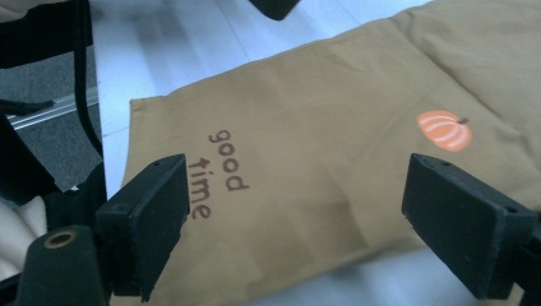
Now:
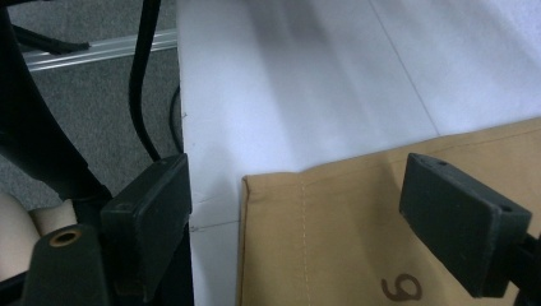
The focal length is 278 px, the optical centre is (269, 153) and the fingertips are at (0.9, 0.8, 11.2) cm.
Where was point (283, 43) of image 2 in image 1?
[158, 41]
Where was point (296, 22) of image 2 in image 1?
[166, 28]
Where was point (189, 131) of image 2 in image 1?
[102, 90]
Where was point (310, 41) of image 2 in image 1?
[175, 36]
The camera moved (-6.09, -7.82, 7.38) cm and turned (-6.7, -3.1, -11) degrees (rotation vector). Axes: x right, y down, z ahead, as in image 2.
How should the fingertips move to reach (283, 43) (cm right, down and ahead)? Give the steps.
In image 1: (158, 41)
Lens distortion: small
With the camera's turn undone = (158, 41) rotated by (6.7, 3.1, 11) degrees = (196, -15)
Disparity in x = 196 − 283 = -87 px
Pixels from centre = 196 − 269 = -73 px
Depth = (focal length × move right − pixels from centre × move ahead) ÷ disparity = (278 × (-6.09) − (-73) × 7.38) ÷ (-87) = (-1693.02 − (-538.74)) ÷ (-87) = -1154.28 ÷ (-87) = 13.3 cm
Right of the camera = (x − centre x) × depth ÷ focal length = (283 − 269) × 13.3 ÷ 278 = 0.7 cm
Down from the camera = (y − centre y) × depth ÷ focal length = (43 − 153) × 13.3 ÷ 278 = -5.3 cm
From the fingertips = (right, down, depth) − fingertips = (0.7, -5.3, 13.3) − (0.9, 0.8, 11.2) = (-0.2, -6.1, 2.1) cm
Between the fingers? no
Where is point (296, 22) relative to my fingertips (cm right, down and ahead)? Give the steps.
In image 1: (166, 28)
Lens distortion: small
With the camera's turn undone = (166, 28) rotated by (6.7, 3.1, 11) degrees = (207, -28)
Disparity in x = 207 − 296 = -89 px
Pixels from centre = 207 − 269 = -62 px
Depth = (focal length × move right − pixels from centre × move ahead) ÷ disparity = (278 × (-6.09) − (-62) × 7.38) ÷ (-89) = (-1693.02 − (-457.56)) ÷ (-89) = -1235.46 ÷ (-89) = 13.9 cm
Right of the camera = (x − centre x) × depth ÷ focal length = (296 − 269) × 13.9 ÷ 278 = 1.4 cm
Down from the camera = (y − centre y) × depth ÷ focal length = (22 − 153) × 13.9 ÷ 278 = -6.6 cm
From the fingertips = (right, down, depth) − fingertips = (1.4, -6.6, 13.9) − (0.9, 0.8, 11.2) = (0.5, -7.4, 2.7) cm
Between the fingers? no
